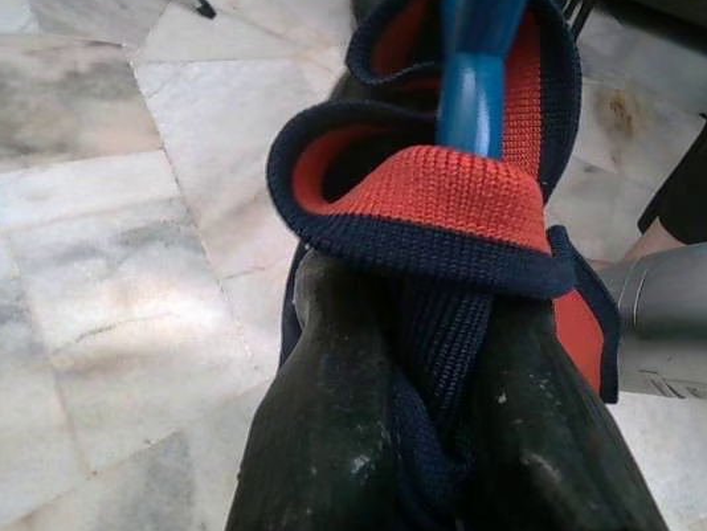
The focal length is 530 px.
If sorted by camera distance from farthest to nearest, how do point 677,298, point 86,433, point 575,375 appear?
1. point 86,433
2. point 677,298
3. point 575,375

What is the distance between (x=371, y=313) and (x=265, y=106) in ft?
3.517

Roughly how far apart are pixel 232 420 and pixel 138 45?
800 mm

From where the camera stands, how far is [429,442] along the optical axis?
2.56 inches

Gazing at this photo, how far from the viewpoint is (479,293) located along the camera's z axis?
0.214 feet

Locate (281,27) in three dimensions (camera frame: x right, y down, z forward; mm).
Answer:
(-160, -532, 1182)

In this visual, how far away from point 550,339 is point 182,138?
3.439ft

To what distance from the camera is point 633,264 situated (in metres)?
0.317

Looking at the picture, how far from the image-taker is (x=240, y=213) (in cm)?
96.9

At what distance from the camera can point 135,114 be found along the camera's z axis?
1.032 metres

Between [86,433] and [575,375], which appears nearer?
[575,375]

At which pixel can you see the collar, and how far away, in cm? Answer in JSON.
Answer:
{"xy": [450, 192], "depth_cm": 6.2}

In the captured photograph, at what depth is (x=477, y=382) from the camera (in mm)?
64

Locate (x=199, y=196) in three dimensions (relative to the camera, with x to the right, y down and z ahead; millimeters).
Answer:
(-278, -124, 969)

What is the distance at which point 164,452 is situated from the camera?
0.785 m

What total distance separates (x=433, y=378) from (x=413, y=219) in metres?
0.020

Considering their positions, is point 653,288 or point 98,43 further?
point 98,43

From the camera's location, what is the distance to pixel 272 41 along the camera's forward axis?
1.158 m
